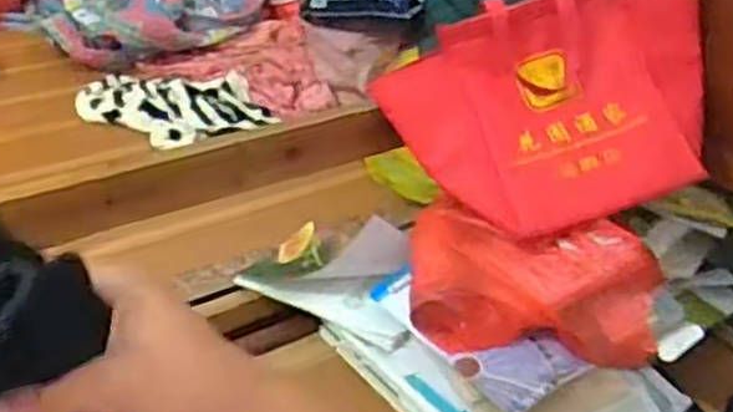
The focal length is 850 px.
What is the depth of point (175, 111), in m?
1.52
